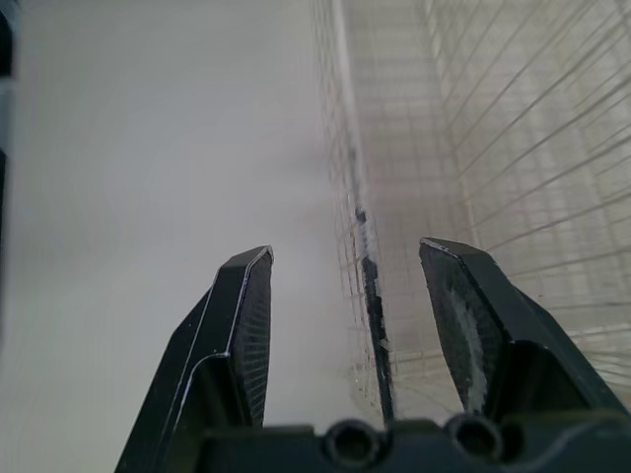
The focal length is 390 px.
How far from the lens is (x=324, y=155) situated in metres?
0.219

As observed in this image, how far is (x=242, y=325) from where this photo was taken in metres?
0.069

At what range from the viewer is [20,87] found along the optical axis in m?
0.214

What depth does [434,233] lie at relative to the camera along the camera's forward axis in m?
0.214

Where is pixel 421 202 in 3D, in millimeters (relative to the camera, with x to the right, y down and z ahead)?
(60, -18, 218)

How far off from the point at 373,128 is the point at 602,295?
0.520 feet

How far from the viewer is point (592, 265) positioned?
0.706 feet

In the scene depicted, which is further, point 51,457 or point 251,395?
point 51,457

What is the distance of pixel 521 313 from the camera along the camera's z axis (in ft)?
0.210

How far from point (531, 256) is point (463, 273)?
6.64 inches

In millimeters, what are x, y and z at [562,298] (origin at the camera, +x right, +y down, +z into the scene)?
(136, 35, 210)

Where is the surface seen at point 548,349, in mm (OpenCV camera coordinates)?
(37, 18, 60)

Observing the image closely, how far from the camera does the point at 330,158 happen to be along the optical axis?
219 mm

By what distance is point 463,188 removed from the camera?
0.221 metres

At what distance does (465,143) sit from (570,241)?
0.267ft

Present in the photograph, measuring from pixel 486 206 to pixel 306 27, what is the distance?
0.152 m

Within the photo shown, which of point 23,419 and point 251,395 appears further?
point 23,419

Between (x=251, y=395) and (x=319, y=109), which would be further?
(x=319, y=109)

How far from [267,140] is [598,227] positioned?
19.6 centimetres

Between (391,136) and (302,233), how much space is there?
7.8 cm

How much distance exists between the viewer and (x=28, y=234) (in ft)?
0.653
